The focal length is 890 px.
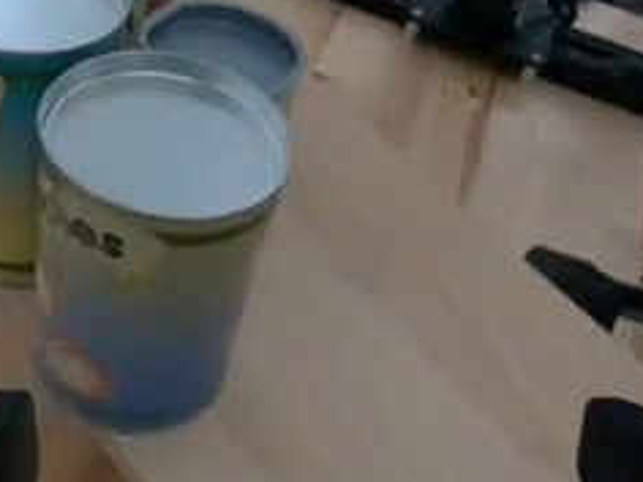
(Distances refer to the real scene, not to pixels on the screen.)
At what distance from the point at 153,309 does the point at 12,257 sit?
94mm

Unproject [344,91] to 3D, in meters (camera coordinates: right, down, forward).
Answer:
(0.016, -0.116, 0.703)

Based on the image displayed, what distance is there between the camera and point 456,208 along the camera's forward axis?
403 millimetres

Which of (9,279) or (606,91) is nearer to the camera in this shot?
(9,279)

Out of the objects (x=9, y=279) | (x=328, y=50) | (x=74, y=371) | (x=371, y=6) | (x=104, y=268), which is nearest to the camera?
(x=104, y=268)

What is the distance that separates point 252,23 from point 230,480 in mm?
183

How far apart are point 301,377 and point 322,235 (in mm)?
74

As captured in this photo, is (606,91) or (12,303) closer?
(12,303)

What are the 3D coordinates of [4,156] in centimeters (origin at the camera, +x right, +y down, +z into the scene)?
(-9.9, -2.6, 26.8)

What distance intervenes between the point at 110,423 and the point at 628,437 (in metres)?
0.202

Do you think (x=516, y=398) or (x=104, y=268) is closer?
(x=104, y=268)

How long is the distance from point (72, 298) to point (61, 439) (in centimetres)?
21.7

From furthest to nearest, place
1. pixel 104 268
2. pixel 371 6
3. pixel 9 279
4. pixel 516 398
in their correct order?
1. pixel 371 6
2. pixel 516 398
3. pixel 9 279
4. pixel 104 268

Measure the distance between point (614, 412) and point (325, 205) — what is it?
28.2 cm

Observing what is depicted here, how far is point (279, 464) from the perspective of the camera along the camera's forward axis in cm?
28.5

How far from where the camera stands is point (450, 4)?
2.526 ft

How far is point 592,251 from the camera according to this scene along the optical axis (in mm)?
641

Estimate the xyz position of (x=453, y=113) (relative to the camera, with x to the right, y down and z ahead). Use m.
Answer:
(0.103, -0.101, 0.720)

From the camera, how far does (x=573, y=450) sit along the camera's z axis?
323 mm

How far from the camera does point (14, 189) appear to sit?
0.908 ft

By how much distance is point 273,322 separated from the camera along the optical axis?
32.8 centimetres

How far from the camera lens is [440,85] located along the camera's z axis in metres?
0.745

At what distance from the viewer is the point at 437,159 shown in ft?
2.199
